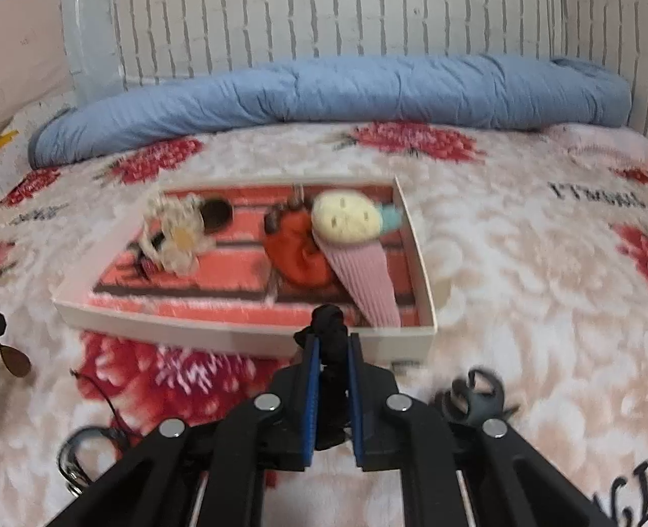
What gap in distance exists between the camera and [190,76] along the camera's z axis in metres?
0.984

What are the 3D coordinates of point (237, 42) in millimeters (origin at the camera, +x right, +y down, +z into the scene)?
(-323, -807, 906)

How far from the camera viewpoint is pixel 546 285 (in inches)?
9.51

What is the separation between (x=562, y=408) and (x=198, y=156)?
0.683m

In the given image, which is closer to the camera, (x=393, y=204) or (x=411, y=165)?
(x=393, y=204)

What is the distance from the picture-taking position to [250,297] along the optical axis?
0.259m

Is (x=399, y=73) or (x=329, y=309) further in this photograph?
(x=399, y=73)

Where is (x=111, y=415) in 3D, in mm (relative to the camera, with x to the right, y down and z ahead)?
(-156, 111, 170)

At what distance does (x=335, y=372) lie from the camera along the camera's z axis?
0.104 meters

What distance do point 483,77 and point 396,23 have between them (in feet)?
1.548

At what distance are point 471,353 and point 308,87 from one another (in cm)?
67.9

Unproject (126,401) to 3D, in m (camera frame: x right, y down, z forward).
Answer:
(-0.147, 0.102, 0.181)

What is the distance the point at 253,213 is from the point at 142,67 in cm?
114.4

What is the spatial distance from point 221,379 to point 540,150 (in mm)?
751

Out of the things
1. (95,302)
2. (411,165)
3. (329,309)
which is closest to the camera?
(329,309)

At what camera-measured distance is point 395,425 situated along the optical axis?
6.9cm

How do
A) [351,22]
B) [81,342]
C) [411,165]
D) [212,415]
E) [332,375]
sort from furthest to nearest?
[351,22] → [411,165] → [81,342] → [212,415] → [332,375]

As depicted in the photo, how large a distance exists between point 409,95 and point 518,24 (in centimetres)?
77.7

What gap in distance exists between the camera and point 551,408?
0.498ft

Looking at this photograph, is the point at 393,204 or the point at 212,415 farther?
the point at 393,204

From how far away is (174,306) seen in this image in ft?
0.826

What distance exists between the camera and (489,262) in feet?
0.890

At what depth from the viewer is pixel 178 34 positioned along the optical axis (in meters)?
0.865
